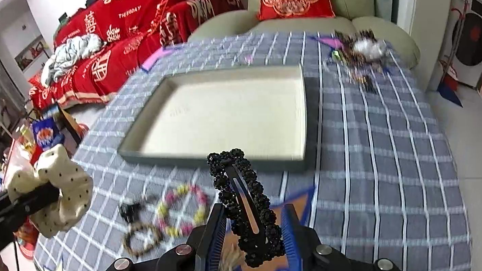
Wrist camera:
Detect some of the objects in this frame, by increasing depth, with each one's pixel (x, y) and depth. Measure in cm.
1. brown hair tie: [134, 227], 25.0 cm
2. black claw clip: [128, 212], 25.3 cm
3. colorful beaded bracelet: [172, 196], 26.5 cm
4. white rectangular tray: [260, 112], 33.2 cm

